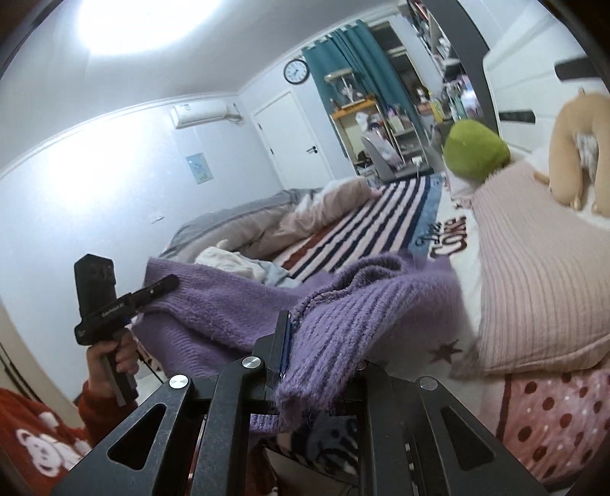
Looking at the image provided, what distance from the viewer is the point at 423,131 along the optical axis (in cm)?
229.4

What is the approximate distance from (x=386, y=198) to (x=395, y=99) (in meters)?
2.10

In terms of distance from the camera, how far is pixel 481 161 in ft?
1.91

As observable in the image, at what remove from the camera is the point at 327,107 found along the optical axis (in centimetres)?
274.1

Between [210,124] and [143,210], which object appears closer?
[143,210]

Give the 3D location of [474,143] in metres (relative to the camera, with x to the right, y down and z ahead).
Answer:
(0.628, -0.415, 0.590)

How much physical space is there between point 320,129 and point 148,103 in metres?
2.53

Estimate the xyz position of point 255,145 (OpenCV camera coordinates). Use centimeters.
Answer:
(-73.9, -191.0, 360.3)

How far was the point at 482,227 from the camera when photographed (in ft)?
1.49

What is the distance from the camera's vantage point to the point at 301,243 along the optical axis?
3.481ft

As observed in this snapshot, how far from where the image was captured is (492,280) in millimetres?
289

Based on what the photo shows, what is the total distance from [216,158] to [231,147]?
37.4cm

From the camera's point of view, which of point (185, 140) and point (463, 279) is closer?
point (463, 279)

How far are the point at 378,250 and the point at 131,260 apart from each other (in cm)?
243.1

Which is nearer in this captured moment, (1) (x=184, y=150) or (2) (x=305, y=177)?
(1) (x=184, y=150)

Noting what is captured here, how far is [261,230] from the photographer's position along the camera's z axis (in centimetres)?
101.2

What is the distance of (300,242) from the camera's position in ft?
3.53

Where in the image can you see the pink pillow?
[534,275]
